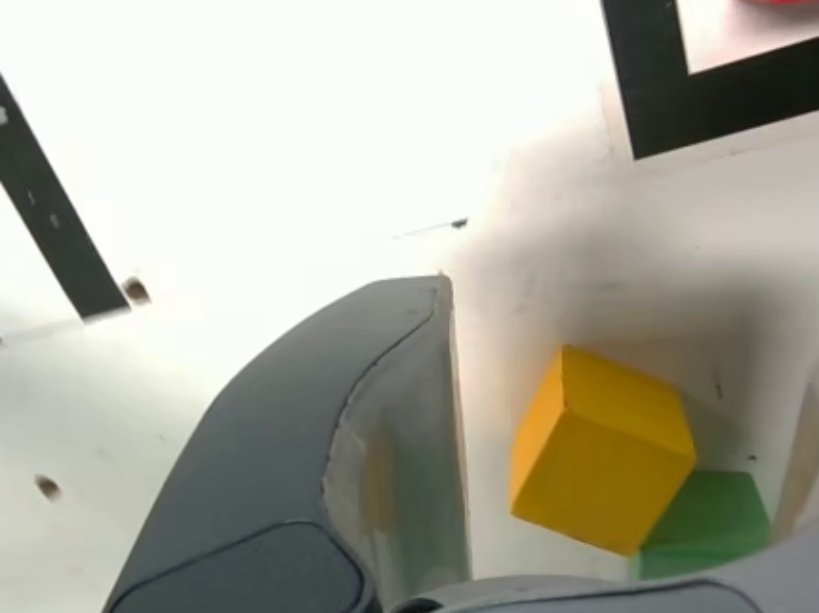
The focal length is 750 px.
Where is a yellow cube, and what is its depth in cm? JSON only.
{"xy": [604, 448], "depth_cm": 20.5}
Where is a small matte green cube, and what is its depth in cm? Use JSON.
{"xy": [713, 524], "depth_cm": 22.9}
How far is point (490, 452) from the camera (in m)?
0.258
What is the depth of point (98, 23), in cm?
20.8
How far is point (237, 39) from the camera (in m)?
0.205
